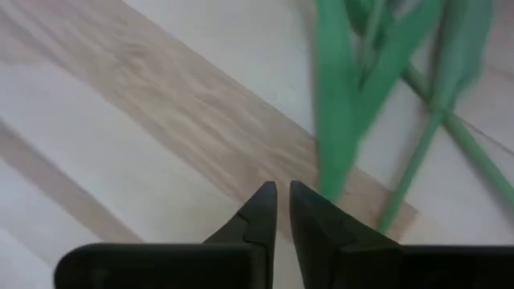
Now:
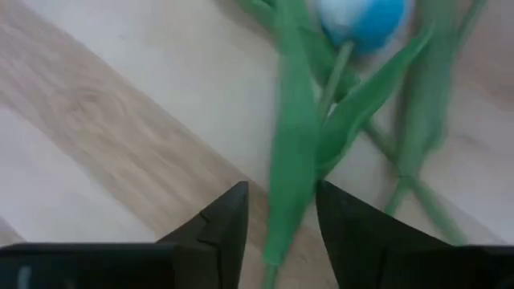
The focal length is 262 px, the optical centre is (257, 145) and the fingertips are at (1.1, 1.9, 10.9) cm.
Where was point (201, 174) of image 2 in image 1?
[247, 120]
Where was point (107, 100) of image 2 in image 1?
[153, 55]
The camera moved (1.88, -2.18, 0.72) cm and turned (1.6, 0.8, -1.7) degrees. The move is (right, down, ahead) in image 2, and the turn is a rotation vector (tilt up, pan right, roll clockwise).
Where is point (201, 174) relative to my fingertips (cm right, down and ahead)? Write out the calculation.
Match in image 1: (247, 120)
Lens distortion: small
Without the rotation = (247, 120) rotated by (-1.6, -0.8, 1.7) degrees = (244, 127)
Disparity in y = 127 − 174 = -47 px
Pixels from centre = 127 − 145 = -18 px
Depth = (focal length × move down − pixels from centre × move ahead) ÷ disparity = (262 × (-2.18) − (-18) × 0.72) ÷ (-47) = (-571.16 − (-12.96)) ÷ (-47) = -558.2 ÷ (-47) = 11.9 cm
Right of the camera = (x − centre x) × depth ÷ focal length = (201 − 257) × 11.9 ÷ 262 = -2.5 cm
Down from the camera = (y − centre y) × depth ÷ focal length = (174 − 145) × 11.9 ÷ 262 = 1.3 cm
From the fingertips = (right, down, depth) − fingertips = (-2.5, 1.3, 11.9) − (1.1, 1.9, 10.9) = (-3.6, -0.6, 1.0) cm
Is that point where the fingertips would close? maybe
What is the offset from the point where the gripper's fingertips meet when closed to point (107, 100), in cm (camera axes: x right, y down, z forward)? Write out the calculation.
Match in image 1: (153, 55)
Lens distortion: small
Without the rotation = (153, 55) rotated by (-1.6, -0.8, 1.7) degrees = (152, 60)
Disparity in x = 152 − 107 = 45 px
Pixels from centre = 152 − 257 = -105 px
Depth = (focal length × move right − pixels from centre × move ahead) ÷ disparity = (262 × 1.88 − (-105) × 0.72) ÷ 45 = (492.56 − (-75.6)) ÷ 45 = 568.16 ÷ 45 = 12.6 cm
Right of the camera = (x − centre x) × depth ÷ focal length = (107 − 257) × 12.6 ÷ 262 = -7.2 cm
Down from the camera = (y − centre y) × depth ÷ focal length = (100 − 145) × 12.6 ÷ 262 = -2.2 cm
From the fingertips = (right, down, depth) − fingertips = (-7.2, -2.2, 12.6) − (1.1, 1.9, 10.9) = (-8.3, -4.1, 1.7) cm
Is that point where the fingertips would close? no
